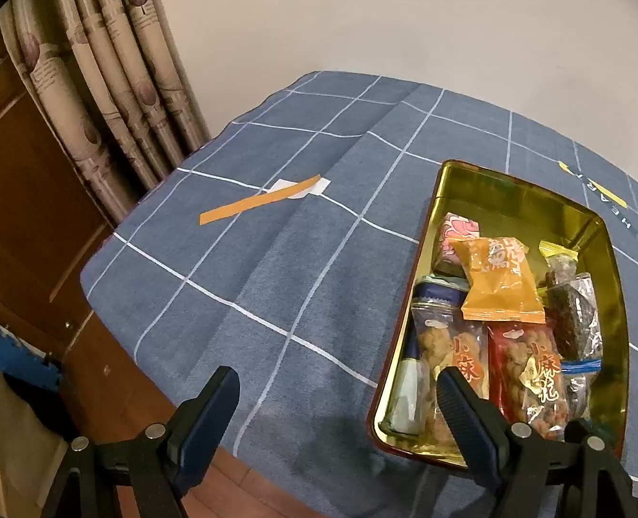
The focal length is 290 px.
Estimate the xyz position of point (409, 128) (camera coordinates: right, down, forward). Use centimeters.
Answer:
(11.9, -18.1, 35.8)

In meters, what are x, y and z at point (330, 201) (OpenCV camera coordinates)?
(0.010, -0.053, 0.267)

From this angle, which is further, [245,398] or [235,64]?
[235,64]

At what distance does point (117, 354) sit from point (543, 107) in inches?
50.34

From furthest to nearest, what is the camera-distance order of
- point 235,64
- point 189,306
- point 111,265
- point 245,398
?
point 235,64 → point 111,265 → point 189,306 → point 245,398

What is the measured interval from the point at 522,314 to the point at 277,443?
18.6cm

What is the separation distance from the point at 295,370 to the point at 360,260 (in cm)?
9.8

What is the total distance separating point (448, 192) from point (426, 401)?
0.665 ft

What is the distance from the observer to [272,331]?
21.0cm

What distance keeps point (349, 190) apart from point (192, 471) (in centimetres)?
25.5

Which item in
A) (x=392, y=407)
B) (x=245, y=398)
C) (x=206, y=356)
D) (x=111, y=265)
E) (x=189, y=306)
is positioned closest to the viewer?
(x=392, y=407)

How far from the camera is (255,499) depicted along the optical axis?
1.733ft

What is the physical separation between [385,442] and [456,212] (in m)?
0.221

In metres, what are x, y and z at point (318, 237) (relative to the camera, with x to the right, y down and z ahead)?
(-0.001, -0.018, 0.245)

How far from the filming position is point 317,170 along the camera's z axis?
323 millimetres

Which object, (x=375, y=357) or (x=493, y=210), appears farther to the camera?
(x=493, y=210)

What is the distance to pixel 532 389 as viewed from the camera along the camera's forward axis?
0.130 m

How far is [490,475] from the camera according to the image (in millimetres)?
51

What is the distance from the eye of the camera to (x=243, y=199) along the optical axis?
311mm

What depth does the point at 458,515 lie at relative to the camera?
115 mm

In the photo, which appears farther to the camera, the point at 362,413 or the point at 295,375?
the point at 295,375

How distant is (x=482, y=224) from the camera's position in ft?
0.818

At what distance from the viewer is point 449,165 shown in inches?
9.32
